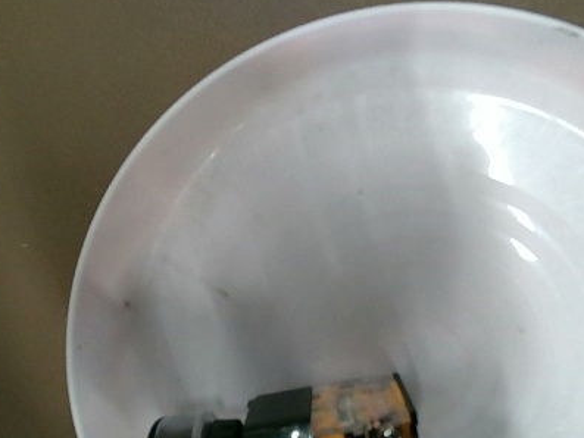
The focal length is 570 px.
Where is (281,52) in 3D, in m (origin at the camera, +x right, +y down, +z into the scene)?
(-0.002, -0.039, 0.137)

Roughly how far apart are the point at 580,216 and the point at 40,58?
0.497ft

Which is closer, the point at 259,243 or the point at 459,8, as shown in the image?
the point at 459,8

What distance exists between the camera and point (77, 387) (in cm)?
15.3

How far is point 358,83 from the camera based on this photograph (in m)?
0.146

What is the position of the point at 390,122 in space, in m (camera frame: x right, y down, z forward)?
(0.026, -0.025, 0.148)

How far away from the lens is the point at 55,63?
16.5 cm

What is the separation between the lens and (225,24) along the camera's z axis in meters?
0.156

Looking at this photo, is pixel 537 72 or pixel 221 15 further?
pixel 221 15

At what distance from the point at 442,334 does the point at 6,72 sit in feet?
0.463

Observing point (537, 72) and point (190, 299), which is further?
point (190, 299)

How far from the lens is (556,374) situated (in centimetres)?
14.7

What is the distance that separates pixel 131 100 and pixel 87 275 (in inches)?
1.95

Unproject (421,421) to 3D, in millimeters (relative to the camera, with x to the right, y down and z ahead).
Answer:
(37, 57, 155)

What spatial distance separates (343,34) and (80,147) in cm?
8.1

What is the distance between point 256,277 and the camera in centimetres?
15.8

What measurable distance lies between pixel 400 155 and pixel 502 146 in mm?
26

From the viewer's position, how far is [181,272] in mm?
160

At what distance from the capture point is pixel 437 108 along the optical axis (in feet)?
0.476

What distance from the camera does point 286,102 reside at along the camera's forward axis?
148 mm

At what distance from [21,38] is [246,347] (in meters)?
0.105
